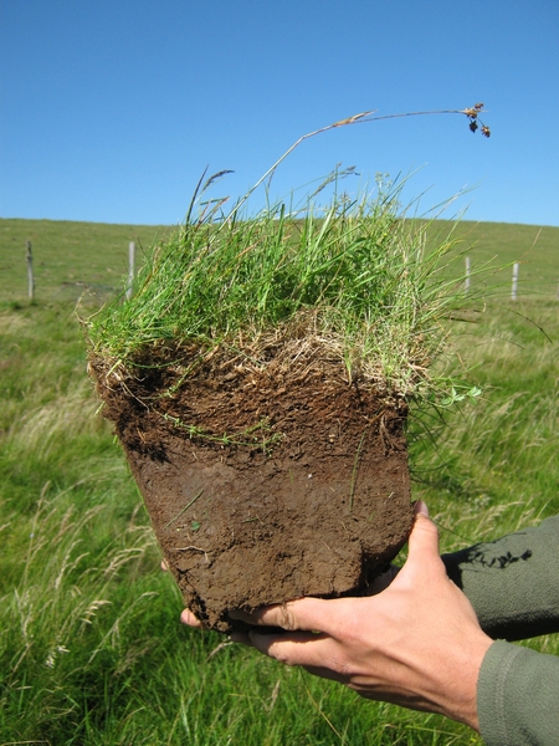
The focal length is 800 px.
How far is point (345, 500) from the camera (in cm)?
51.8
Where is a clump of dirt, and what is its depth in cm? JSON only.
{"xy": [261, 470], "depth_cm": 51.9}
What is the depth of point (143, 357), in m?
0.514
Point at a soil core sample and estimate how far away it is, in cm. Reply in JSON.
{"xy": [275, 394], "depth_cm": 51.7}
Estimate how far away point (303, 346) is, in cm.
51.8
